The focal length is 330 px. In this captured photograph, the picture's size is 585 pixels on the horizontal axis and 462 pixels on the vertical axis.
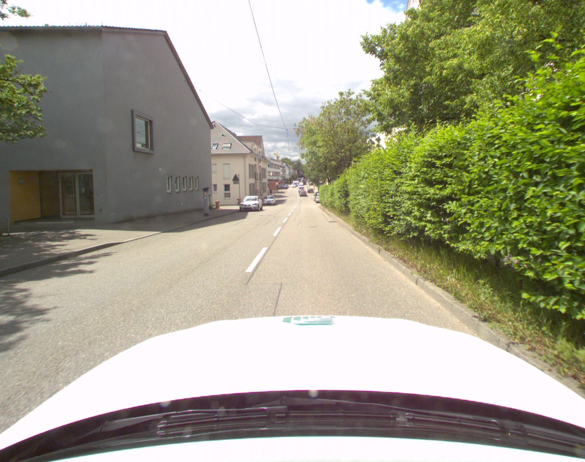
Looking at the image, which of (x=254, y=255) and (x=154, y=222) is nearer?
(x=254, y=255)

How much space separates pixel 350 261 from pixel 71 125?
16516mm

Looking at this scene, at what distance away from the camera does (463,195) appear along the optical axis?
3.83m

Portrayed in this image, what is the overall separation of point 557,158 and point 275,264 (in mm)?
5659

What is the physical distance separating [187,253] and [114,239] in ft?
16.1

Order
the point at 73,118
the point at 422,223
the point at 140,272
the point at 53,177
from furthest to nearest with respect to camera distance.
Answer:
the point at 53,177, the point at 73,118, the point at 140,272, the point at 422,223

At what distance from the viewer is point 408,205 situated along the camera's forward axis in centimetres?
600

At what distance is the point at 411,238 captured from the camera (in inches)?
267

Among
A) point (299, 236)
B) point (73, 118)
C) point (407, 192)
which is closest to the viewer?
point (407, 192)

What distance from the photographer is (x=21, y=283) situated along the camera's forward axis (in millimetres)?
6426

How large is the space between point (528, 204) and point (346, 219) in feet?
45.2

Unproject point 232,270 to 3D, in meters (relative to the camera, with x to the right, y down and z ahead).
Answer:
(-1.22, 0.77, 6.89)

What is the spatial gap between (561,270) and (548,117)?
1.23m

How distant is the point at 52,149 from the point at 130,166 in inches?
146

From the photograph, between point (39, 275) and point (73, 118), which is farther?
point (73, 118)

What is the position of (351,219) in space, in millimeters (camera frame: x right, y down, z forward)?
(2624, -518, 14352)

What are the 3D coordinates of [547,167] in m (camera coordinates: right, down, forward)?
(2.04, -0.50, 2.49)

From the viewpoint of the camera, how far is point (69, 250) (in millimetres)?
9536

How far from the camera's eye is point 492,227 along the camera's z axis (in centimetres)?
338

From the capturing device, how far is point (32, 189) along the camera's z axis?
18443 mm

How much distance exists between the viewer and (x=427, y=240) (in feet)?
22.7

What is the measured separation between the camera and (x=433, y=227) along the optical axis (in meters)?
5.41

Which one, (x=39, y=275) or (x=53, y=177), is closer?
(x=39, y=275)
